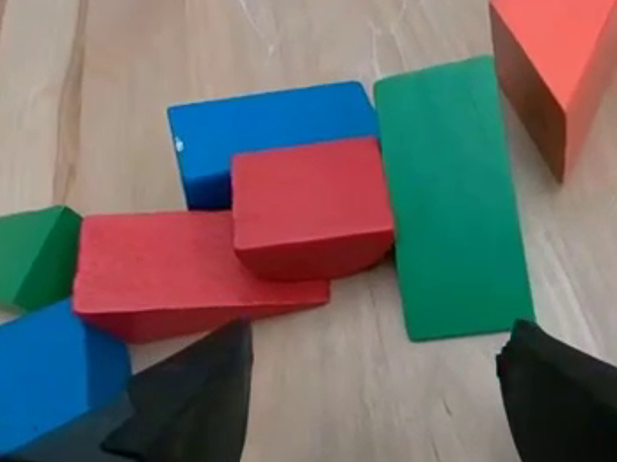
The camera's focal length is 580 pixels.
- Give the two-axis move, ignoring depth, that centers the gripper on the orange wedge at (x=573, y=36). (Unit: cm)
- right 4.5 centimeters, up 5.4 centimeters
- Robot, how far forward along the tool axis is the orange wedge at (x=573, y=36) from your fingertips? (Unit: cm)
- 4.3 centimeters
